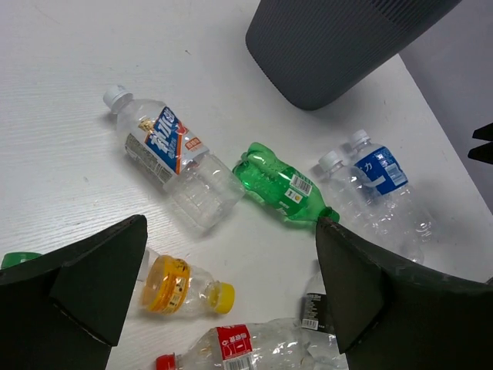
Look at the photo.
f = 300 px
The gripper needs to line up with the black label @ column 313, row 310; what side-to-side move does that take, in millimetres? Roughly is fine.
right 93 millimeters

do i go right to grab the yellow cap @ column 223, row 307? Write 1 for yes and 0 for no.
0

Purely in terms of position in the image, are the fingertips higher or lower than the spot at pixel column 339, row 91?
lower

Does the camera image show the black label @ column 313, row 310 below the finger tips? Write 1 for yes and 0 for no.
1

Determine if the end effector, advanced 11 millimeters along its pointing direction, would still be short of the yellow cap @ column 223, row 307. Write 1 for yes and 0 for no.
1

